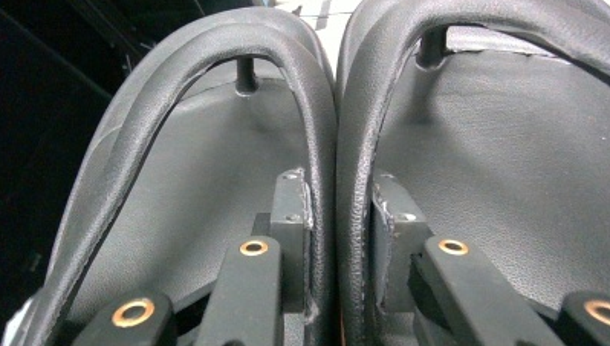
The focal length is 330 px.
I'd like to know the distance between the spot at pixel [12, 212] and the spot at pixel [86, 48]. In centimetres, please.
45.4 centimetres.
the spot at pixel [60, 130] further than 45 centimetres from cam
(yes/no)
Yes.
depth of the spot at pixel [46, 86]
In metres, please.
0.820 metres.
